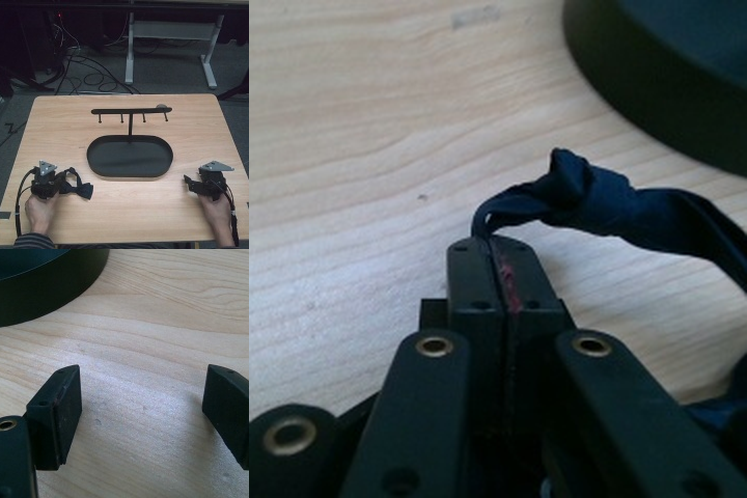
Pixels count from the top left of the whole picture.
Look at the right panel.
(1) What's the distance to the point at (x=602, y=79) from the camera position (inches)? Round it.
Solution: Depth: 7 in.
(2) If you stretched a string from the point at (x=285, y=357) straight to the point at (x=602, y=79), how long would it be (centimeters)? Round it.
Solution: approx 14 cm
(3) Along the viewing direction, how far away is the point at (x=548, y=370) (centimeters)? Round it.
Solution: Close to 8 cm.
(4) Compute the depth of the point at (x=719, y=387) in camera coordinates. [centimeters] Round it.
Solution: It's 11 cm away.
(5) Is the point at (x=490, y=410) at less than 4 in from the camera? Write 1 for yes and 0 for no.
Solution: 1
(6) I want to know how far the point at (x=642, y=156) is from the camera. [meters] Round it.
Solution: About 0.16 m from the camera.
